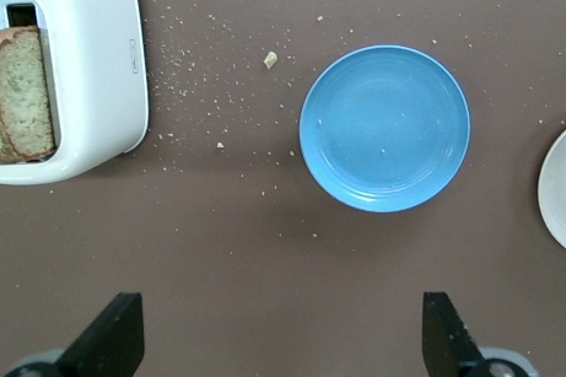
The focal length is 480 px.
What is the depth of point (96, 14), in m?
0.447
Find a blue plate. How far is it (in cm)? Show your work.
Position in the image: (386, 112)
Edge pixels: (300, 128), (469, 128)
Apparent span = 469 − 300 = 169 px
Actual span ≈ 19.7 cm
Distance = focal length × actual span / apparent span = 480 × 19.7 / 169 = 56.0 cm
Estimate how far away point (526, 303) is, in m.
0.612
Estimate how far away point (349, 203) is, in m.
0.569
